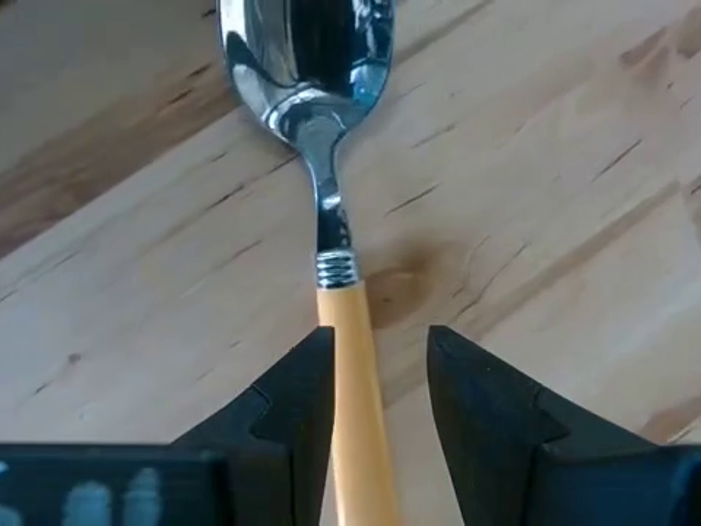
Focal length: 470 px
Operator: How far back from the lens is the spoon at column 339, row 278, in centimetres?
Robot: 12.8 centimetres
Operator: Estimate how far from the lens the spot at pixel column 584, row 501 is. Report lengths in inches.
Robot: 2.0 inches
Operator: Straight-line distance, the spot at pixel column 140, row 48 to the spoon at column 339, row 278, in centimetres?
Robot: 7.5 centimetres
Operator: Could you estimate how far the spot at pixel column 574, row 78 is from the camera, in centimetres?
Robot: 14.0 centimetres
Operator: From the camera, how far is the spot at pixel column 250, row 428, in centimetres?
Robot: 6.1 centimetres
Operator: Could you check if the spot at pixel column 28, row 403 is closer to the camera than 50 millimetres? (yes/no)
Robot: no
